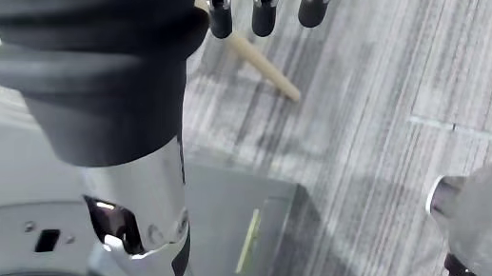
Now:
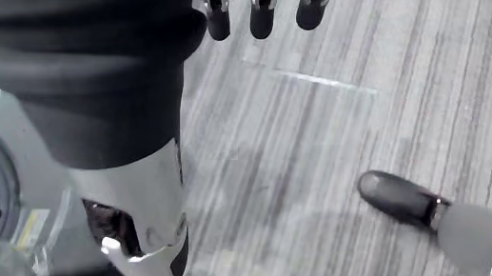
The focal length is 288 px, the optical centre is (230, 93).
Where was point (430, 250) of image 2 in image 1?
out of view
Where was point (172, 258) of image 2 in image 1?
on the gripper
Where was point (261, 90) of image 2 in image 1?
[459, 163]
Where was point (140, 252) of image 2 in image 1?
on the gripper
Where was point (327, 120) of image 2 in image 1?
out of view
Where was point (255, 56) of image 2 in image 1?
[439, 107]
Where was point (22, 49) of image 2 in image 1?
on the gripper
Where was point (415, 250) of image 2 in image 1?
out of view
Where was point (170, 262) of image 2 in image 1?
on the gripper
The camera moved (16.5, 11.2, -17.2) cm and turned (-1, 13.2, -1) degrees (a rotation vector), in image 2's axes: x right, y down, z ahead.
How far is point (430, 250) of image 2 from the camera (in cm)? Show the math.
Match in image 1: out of view, so can't triangulate
Depth: about 47.4 cm
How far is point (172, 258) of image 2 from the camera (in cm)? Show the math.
Match in image 1: it moves with the camera, so can't triangulate
Depth: about 7.0 cm
